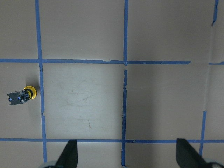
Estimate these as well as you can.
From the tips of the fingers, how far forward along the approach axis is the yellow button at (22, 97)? ~24 cm
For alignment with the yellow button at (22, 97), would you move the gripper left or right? left
